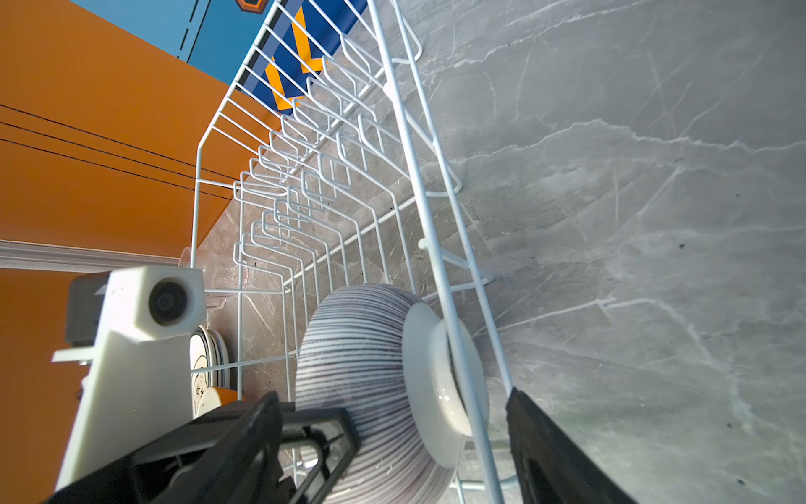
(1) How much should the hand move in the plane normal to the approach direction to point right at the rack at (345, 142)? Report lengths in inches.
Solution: left by 2.2, then up by 1.3
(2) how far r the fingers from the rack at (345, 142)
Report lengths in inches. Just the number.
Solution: 12.6
